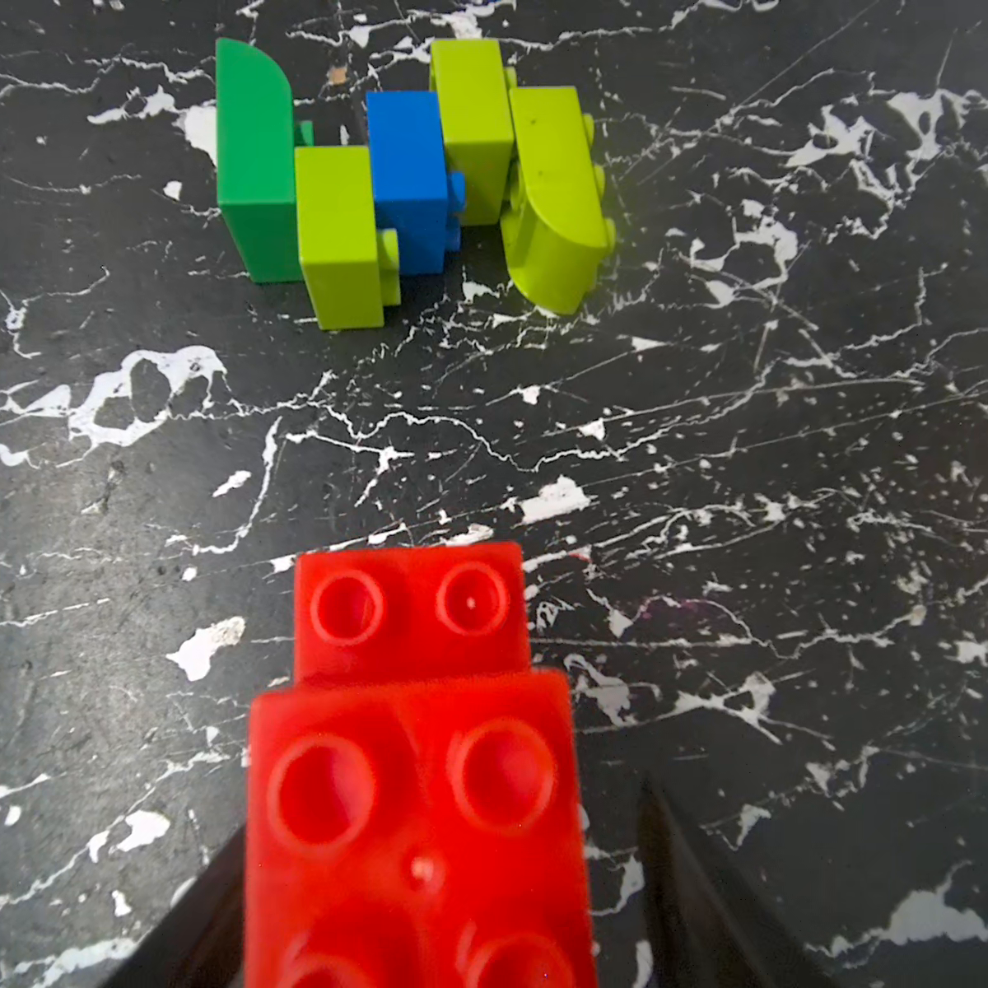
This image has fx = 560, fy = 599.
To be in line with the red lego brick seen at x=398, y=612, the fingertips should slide 1.0 centimetres left.
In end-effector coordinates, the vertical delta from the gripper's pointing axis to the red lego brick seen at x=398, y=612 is 4.3 centimetres up.
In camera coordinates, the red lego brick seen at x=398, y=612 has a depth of 7.4 centimetres.
